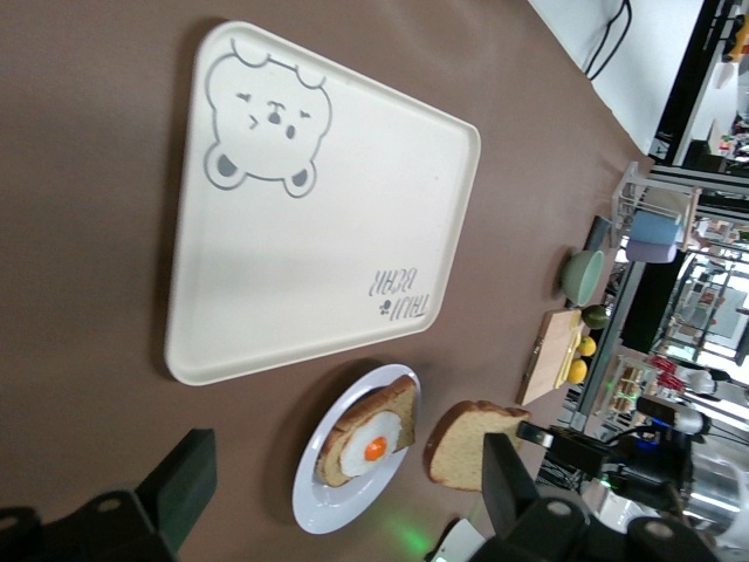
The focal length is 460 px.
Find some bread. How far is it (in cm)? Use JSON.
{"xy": [396, 397], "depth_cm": 54.0}
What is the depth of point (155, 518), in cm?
11.2
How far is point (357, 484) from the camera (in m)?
0.578
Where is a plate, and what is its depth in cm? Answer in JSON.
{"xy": [325, 508], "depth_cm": 53.3}
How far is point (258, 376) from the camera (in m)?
0.419
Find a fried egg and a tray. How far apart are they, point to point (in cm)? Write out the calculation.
Fried egg: at (372, 441), depth ≈ 53.2 cm
Tray: at (325, 182), depth ≈ 40.4 cm
Gap in the image plane ≈ 27.8 cm
Depth gap = 53.2 - 40.4 = 12.8 cm
Total distance = √(gap in the image plane² + depth gap²) = √(27.8² + 12.8²) = 30.6 cm
